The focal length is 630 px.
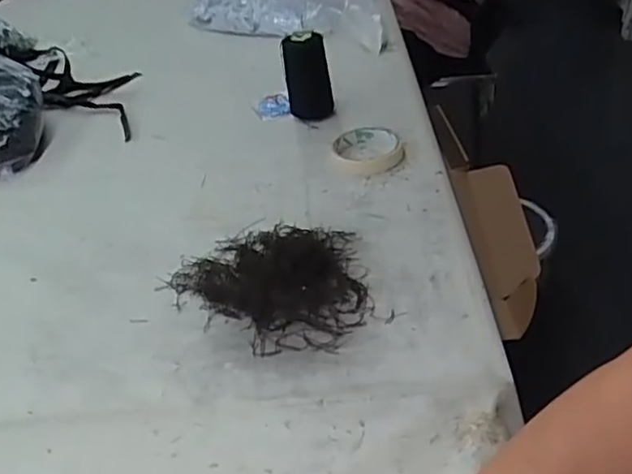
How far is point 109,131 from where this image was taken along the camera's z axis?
925 mm

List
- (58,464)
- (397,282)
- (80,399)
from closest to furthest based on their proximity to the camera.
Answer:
(58,464), (80,399), (397,282)

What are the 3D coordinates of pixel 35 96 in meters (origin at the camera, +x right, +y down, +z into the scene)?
(-0.388, -0.194, 0.892)

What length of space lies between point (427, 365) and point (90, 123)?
68.1 cm

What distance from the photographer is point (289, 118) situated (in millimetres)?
869

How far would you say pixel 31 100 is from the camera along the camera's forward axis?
0.88m

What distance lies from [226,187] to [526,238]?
68.0 centimetres

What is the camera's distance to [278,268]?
1.936 ft

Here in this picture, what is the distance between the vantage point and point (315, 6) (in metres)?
1.11

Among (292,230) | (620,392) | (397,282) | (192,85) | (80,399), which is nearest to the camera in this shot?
(620,392)

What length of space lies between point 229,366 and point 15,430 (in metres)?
0.16

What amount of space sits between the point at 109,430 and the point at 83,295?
0.629 feet

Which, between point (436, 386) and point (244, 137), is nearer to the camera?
point (436, 386)

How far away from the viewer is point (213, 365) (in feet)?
1.68

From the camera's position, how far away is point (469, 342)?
50.0 centimetres

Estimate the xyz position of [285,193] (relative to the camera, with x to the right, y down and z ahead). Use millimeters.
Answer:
(-35, -49, 712)

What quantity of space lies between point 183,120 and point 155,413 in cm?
54.6

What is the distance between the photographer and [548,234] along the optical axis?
4.231 ft

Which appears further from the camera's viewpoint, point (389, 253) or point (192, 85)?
point (192, 85)

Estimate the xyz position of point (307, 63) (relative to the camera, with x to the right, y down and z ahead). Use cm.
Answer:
(-1.2, -23.3, 84.4)

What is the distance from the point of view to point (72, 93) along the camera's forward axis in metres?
1.00

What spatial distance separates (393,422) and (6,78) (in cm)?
74.8
